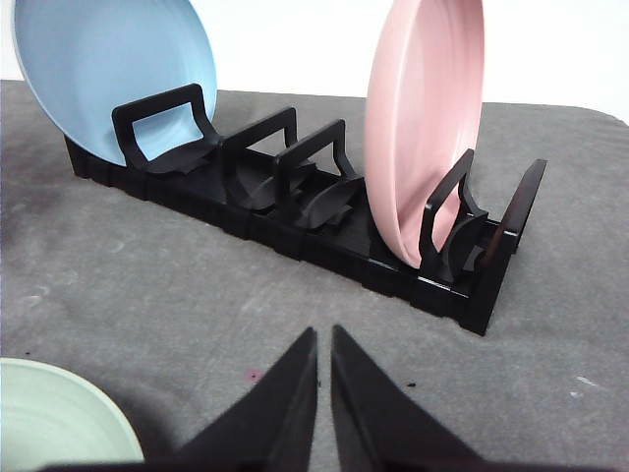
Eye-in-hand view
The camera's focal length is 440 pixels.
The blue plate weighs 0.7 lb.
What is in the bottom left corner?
A pale green, round dish

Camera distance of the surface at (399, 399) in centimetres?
8.4 cm

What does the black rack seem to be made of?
Probably plastic

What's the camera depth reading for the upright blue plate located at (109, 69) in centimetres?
41.5 cm

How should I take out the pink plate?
Grip it by the rim and lift it straight up out of its slot.

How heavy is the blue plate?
The blue plate weighs 0.7 lb.

